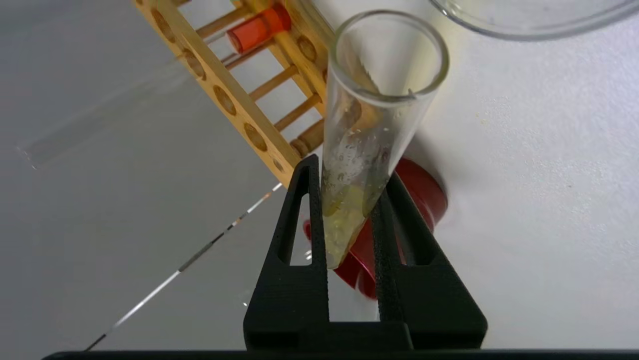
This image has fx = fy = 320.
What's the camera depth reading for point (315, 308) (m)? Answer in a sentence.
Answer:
The depth is 0.072 m.
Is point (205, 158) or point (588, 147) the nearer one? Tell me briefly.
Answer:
Looks like point (588, 147).
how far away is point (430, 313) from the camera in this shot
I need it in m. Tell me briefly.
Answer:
About 0.069 m.
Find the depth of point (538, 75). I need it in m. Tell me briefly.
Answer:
Roughly 0.146 m from the viewpoint.
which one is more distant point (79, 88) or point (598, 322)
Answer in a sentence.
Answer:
It would be point (79, 88).
